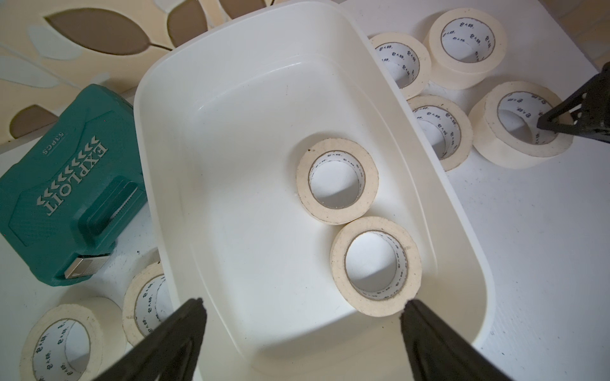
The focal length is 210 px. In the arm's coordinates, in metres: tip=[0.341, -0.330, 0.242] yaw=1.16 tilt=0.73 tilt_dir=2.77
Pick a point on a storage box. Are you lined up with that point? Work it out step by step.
Storage box: at (231, 99)
Where the gripper would land if lowered vertically: (309, 268)
Gap right in the image ≈ -0.134 m
Gap up in the image ≈ 0.265 m
Image right, in the arm's axes = (cos(yaw), sin(yaw)) = (cos(1.16), sin(1.16)) = (0.399, 0.917)
Image up, in the arm's axes = (-sin(yaw), cos(yaw)) = (-0.917, 0.399)
Move = gap right * image right + gap up * image up = -0.134 * (0.399, 0.917) + 0.265 * (-0.917, 0.399) = (-0.296, -0.017) m
Goal = tip + move = (0.341, -0.330) + (-0.296, -0.017) = (0.045, -0.347) m
Length of the move = sqrt((-0.296)^2 + (-0.017)^2) = 0.296 m
Lined up (within 0.02 m)? 0.296 >= 0.02, so no
